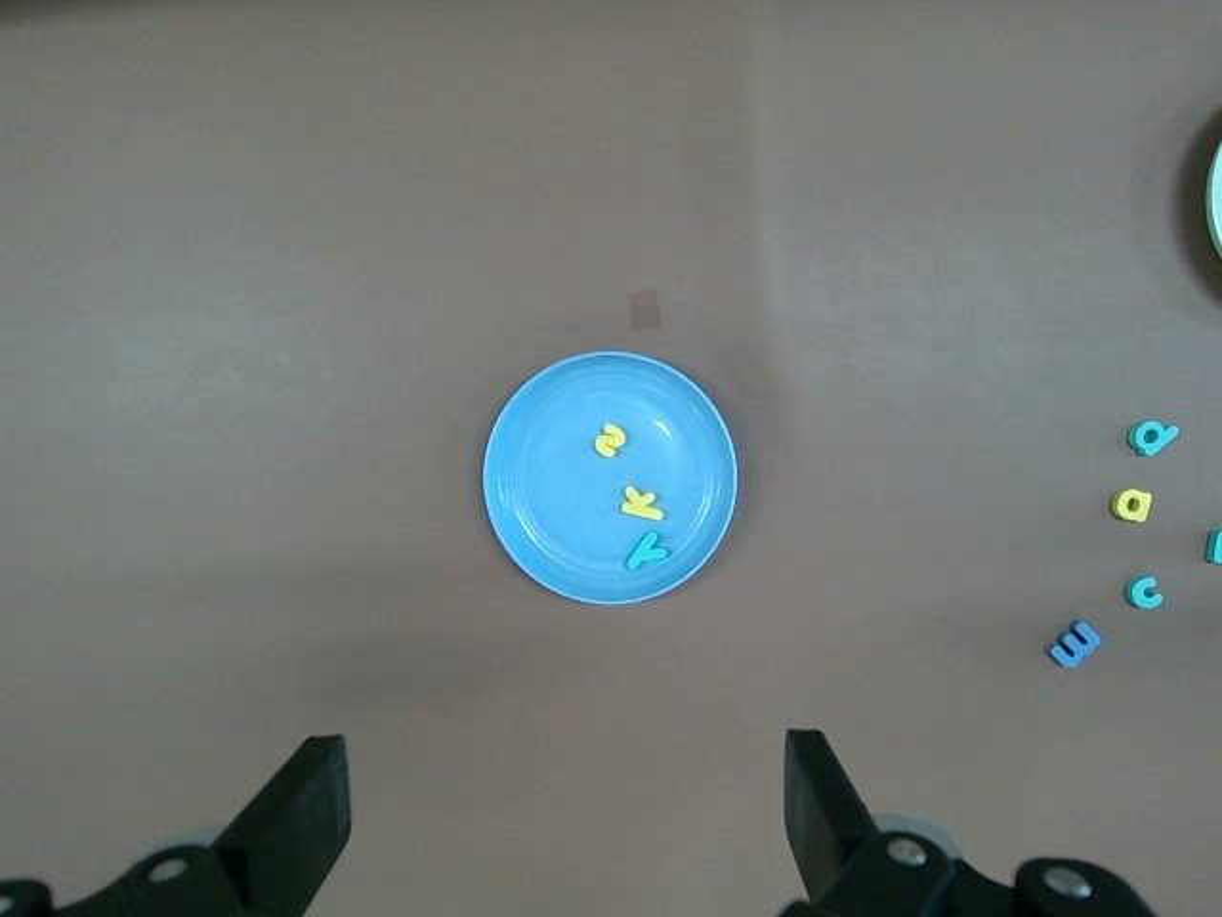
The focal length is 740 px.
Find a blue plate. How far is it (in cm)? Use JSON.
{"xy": [526, 480], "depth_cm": 59.3}
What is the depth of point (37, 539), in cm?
61.9
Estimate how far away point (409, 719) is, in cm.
61.8
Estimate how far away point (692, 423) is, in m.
0.585
